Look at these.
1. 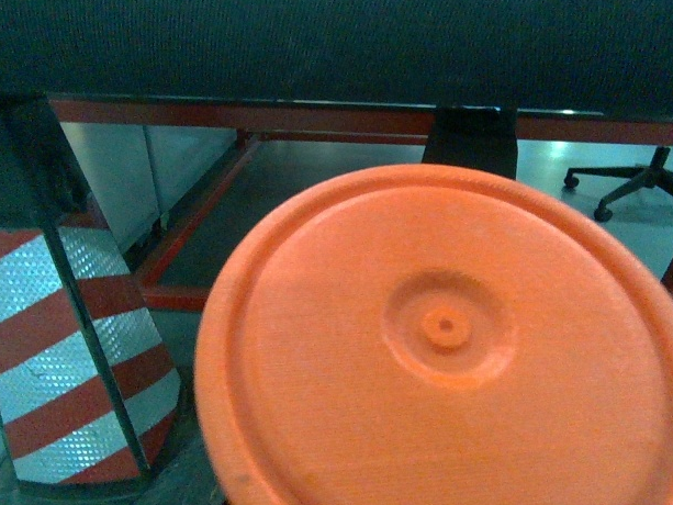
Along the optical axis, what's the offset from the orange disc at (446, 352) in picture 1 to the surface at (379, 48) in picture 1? 0.072 meters
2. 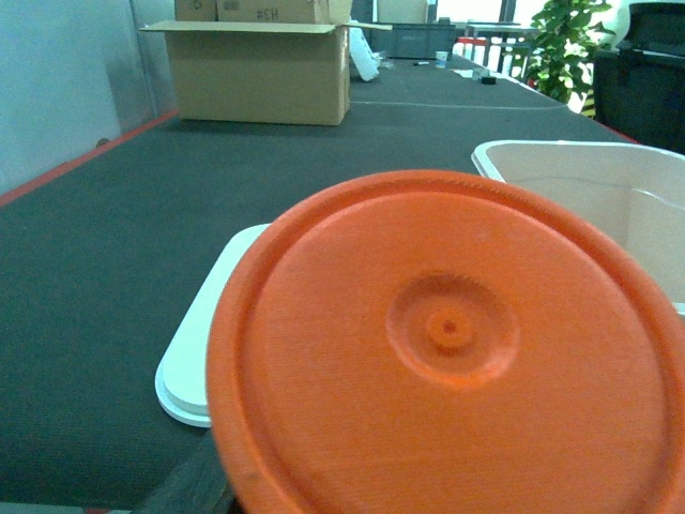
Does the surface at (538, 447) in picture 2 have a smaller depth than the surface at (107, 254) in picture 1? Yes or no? Yes
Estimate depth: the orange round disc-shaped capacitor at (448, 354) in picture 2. 0.071 meters
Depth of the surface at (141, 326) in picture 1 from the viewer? 0.695 meters
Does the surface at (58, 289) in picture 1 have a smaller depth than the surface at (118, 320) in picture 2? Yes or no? No
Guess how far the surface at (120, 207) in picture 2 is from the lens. 0.715 meters
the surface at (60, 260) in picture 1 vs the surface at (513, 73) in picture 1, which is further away The surface at (60, 260) in picture 1
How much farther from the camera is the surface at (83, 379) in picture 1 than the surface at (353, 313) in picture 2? 0.527 meters
